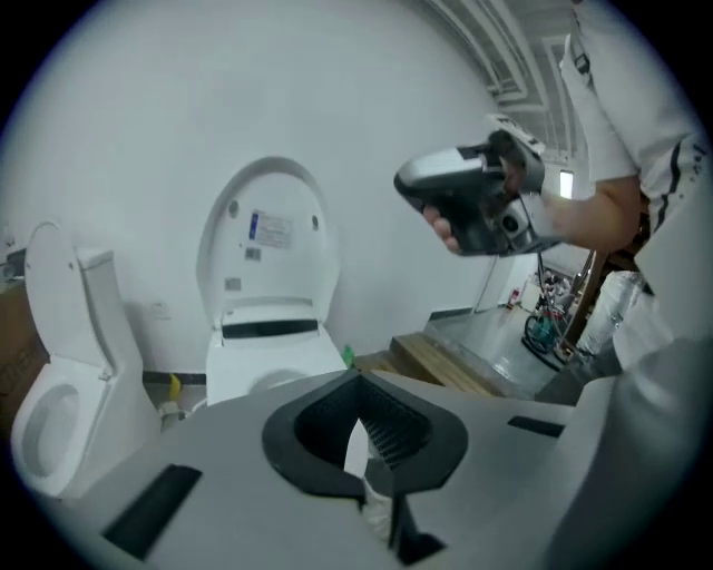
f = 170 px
> Any idea how far the seat at (238,363) is from the point at (446,261) in mm?
1324 millimeters
> Any idea how far the point at (345,151) is from the point at (351,164) in mm?
56 millimeters
> Any idea how far the point at (460,177) is from the point at (478,235) in mm?
62 millimeters
> Any idea how far the point at (460,310) is from the point at (272,177) in mm?
1900 millimeters
> 200 millimeters — is the seat at (238,363) closer than that to the camera? Return a boolean.
False
> Which object lies further away from the lens, the point at (351,164) or the point at (272,177)?
The point at (351,164)
> Is the point at (460,310) further back in the scene than the point at (478,235)? Return a boolean.
True
